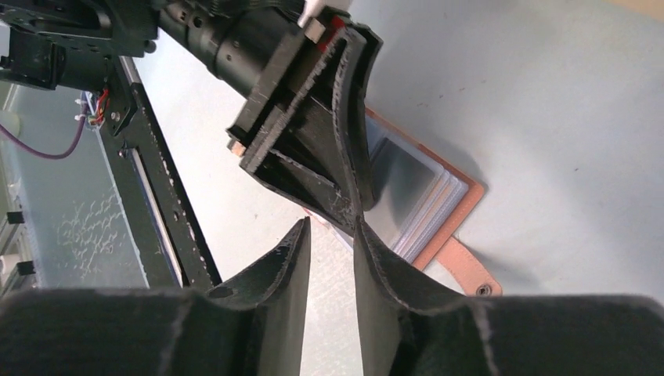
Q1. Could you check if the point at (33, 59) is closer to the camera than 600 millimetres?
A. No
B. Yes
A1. B.

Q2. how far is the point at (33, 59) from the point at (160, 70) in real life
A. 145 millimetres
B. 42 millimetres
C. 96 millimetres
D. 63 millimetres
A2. A.

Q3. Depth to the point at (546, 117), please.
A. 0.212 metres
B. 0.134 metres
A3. A.

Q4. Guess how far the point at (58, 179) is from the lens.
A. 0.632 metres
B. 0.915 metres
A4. A.

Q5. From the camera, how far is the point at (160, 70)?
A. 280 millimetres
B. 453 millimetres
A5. B.

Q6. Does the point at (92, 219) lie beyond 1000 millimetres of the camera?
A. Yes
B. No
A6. B.

